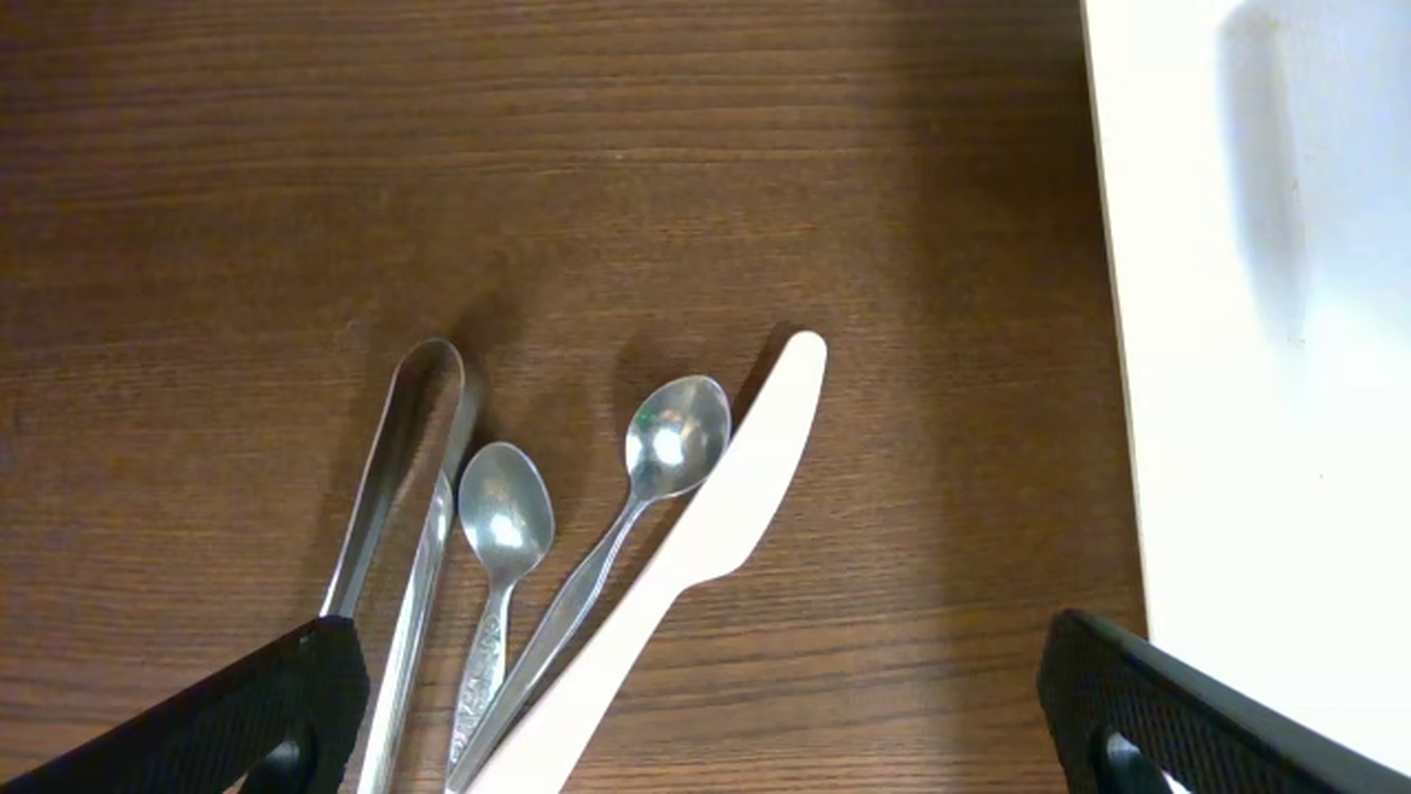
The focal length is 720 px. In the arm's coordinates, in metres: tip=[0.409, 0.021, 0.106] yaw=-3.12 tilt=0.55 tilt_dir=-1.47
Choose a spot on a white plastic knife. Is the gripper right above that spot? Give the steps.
White plastic knife: pixel (728, 497)
Spot straight below the gripper: (721, 552)
Gap right in the picture: about 0.001 m
Gap up in the picture: about 0.016 m
Picture right, in the arm's axes = (cos(yaw), sin(yaw)) = (cos(-3.12), sin(-3.12)) = (-1.000, -0.022)
Picture up, in the arm's axes = (-sin(yaw), cos(yaw)) = (0.022, -1.000)
Move = gap right * picture right + gap up * picture up = 0.001 * (-1.000, -0.022) + 0.016 * (0.022, -1.000) = (-0.001, -0.016) m
New position = tip + move = (0.409, 0.021) + (-0.001, -0.016) = (0.408, 0.005) m
Length of the move = sqrt((-0.001)^2 + (-0.016)^2) = 0.016 m
Lined up (within 0.02 m)? 0.016 < 0.02, so yes
